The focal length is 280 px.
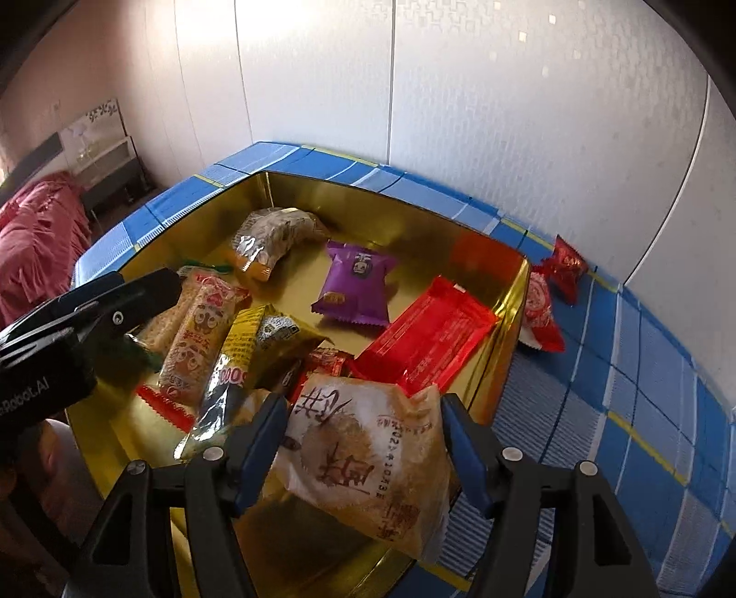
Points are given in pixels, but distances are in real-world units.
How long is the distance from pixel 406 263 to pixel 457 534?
0.206 meters

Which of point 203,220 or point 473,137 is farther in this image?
point 473,137

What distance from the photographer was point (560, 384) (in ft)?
0.554

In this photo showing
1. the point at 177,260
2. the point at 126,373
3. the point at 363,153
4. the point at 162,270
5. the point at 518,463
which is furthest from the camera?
the point at 363,153

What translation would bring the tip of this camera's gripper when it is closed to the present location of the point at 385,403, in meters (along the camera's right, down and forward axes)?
(0.008, -0.003, -0.019)

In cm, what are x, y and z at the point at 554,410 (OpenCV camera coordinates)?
(13.3, 6.2, 15.8)

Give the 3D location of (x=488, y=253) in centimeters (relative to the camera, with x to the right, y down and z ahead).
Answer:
(9.2, -4.9, 19.0)

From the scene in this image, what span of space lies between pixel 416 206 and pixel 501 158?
186 millimetres

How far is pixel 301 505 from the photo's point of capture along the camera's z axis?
0.128 m

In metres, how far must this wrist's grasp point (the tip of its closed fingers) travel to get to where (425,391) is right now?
0.030

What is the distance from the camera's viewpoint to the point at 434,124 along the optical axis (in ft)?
0.987

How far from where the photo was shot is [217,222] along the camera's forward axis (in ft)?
0.809

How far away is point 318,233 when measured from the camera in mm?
251

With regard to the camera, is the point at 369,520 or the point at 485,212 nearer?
the point at 369,520

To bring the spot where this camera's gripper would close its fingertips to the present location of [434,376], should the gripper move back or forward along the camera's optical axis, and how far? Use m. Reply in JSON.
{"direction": "forward", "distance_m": 0.031}

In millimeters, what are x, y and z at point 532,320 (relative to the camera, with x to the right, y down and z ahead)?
(128, 0, 187)

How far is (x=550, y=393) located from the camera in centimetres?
16.5

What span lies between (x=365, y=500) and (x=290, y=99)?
58.4 cm

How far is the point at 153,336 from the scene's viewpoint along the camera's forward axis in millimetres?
166

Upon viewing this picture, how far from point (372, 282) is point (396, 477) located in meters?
0.131

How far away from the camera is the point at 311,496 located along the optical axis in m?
0.092

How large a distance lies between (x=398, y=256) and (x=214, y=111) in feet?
2.439

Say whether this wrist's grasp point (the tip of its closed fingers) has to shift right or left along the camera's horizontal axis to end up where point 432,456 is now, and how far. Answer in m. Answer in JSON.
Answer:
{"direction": "right", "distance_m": 0.025}

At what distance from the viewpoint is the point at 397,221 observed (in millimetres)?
222

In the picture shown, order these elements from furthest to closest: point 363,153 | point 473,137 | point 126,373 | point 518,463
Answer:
point 363,153, point 473,137, point 126,373, point 518,463

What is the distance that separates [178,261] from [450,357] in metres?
0.249

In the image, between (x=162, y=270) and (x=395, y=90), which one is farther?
(x=395, y=90)
